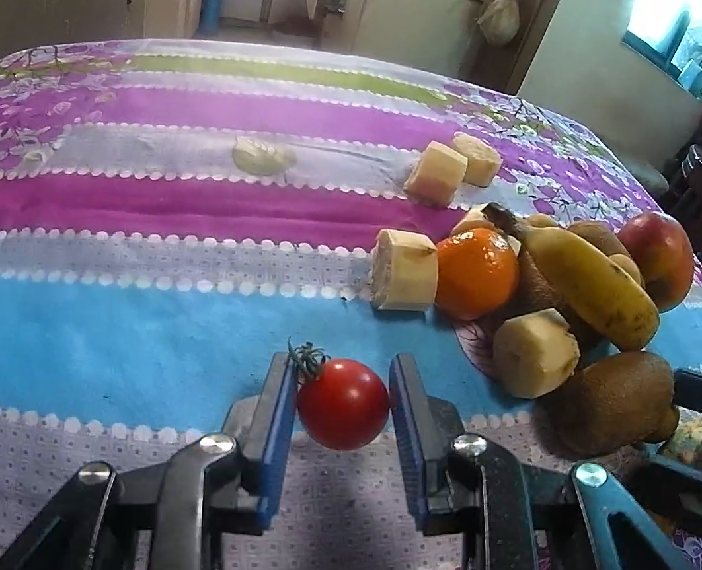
the point at (189, 239) depth ... 175 mm
d(the point at (570, 462), the banana @ (589, 281)) ... 81 mm
the point at (367, 26)/the point at (582, 356) closer to camera ... the point at (582, 356)
the kiwi @ (609, 403) compared to the point at (97, 243), nearer ... the kiwi @ (609, 403)
camera depth of the red cherry tomato @ (342, 404) ... 110 mm
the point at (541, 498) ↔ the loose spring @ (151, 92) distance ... not in the image
